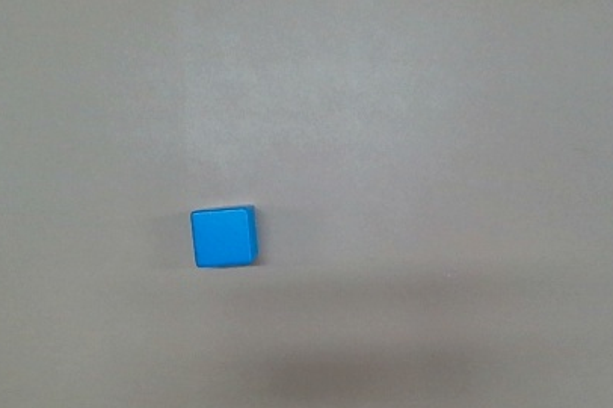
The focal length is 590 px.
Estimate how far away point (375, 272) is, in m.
0.560
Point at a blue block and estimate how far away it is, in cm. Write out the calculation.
Pixel: (225, 233)
Endpoints: (194, 240), (256, 234)
Span in the image = √((256 − 194)² + (240 − 234)²) = 62 px
True span ≈ 5.3 cm
Distance from the camera = focal length × true span / span in the image = 590 × 5.3 / 62 = 50.4 cm
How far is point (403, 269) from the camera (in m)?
0.559
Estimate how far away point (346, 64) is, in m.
0.530
